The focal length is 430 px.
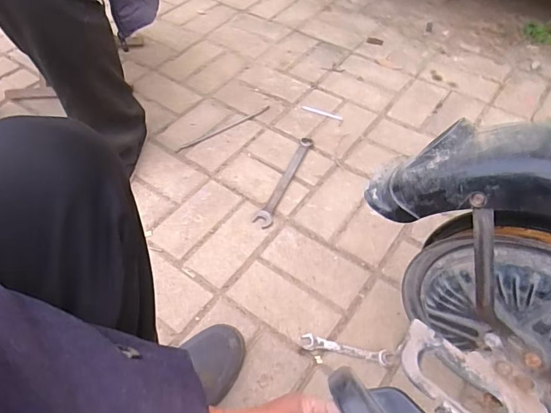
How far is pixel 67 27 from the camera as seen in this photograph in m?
0.68

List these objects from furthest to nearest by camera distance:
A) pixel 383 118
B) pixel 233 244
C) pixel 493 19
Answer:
pixel 493 19, pixel 383 118, pixel 233 244

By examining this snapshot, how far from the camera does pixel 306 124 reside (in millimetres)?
1060

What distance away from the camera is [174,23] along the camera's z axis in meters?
1.42

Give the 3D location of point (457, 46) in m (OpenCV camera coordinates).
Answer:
(0.547, -0.482, 1.293)

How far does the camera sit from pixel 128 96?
0.85 m

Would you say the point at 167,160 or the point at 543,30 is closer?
the point at 167,160

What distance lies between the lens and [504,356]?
40.3 cm

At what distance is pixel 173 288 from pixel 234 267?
114 millimetres

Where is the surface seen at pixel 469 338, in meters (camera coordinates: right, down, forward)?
(0.220, 0.150, 0.489)

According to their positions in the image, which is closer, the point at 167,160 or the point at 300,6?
the point at 167,160

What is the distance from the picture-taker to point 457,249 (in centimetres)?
46.7

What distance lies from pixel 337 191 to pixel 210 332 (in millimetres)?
413

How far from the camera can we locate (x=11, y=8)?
0.65m

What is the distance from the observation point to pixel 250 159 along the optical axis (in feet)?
3.20

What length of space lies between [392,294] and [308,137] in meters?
0.43

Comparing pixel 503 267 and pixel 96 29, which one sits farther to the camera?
pixel 96 29

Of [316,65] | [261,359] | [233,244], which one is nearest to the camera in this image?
[261,359]

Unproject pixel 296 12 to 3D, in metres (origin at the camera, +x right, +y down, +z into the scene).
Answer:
(0.069, -0.658, 1.452)

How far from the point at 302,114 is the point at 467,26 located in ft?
2.19

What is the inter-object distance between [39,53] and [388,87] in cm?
83.3

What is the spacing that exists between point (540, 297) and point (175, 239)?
62.4 centimetres

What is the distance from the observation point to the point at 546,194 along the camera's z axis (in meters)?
0.33
